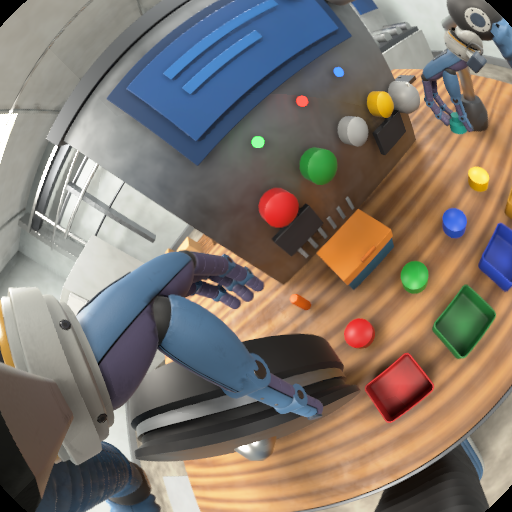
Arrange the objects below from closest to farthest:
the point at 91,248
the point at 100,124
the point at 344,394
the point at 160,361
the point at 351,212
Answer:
the point at 344,394 → the point at 100,124 → the point at 351,212 → the point at 91,248 → the point at 160,361

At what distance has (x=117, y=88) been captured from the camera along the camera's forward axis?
0.186m

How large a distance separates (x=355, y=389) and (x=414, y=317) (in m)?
0.218

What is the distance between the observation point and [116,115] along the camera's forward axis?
225mm

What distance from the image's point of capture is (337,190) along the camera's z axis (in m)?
0.457

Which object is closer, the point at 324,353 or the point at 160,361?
the point at 324,353

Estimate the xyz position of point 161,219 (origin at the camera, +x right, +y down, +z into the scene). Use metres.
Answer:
(-1.776, -0.686, 3.576)

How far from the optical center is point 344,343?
384 mm

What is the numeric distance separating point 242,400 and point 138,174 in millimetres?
358

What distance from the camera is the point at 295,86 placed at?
29.1 cm

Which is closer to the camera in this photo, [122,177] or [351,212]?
[122,177]

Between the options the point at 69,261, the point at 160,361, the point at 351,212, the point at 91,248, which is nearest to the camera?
the point at 351,212

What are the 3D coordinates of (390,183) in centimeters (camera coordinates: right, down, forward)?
(37.5, -20.2, 46.8)

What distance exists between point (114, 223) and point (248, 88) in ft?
13.150

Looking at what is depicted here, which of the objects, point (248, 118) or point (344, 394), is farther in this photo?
point (248, 118)

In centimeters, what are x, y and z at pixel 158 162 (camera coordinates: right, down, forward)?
(-16.5, -15.8, 29.9)

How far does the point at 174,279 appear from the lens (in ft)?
0.323

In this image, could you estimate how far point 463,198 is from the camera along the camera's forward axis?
0.297 metres

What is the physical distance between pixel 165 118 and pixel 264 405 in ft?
1.270

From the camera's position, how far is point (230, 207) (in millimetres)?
394

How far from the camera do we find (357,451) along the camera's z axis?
0.235 metres

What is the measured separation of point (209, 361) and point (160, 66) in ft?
1.185

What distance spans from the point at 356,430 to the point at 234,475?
37.8cm
